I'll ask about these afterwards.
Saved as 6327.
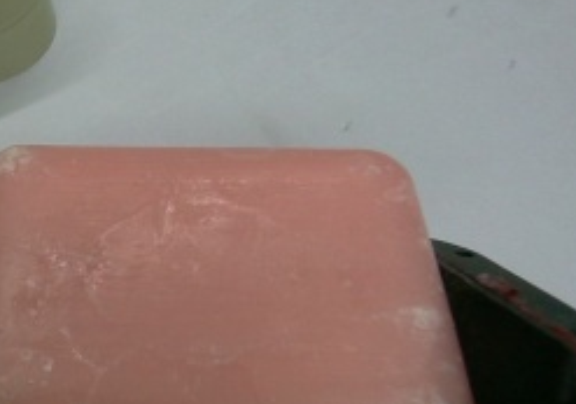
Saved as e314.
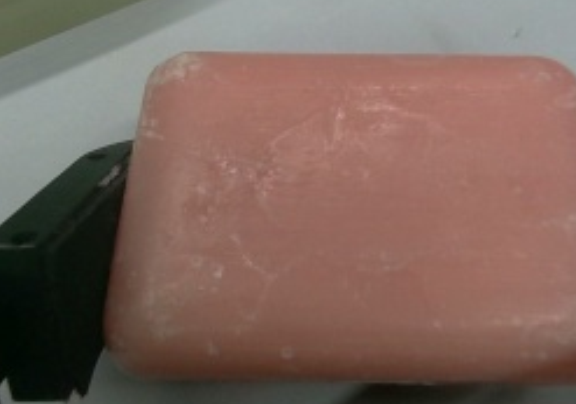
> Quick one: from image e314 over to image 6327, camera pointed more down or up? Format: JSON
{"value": "up"}
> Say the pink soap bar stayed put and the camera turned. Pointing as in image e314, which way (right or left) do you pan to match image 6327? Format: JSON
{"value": "right"}
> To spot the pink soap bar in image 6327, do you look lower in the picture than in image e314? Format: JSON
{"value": "yes"}
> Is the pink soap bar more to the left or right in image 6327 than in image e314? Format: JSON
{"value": "left"}
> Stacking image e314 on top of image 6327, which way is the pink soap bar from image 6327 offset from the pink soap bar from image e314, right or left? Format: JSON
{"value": "left"}
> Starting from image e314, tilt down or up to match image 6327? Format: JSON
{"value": "up"}
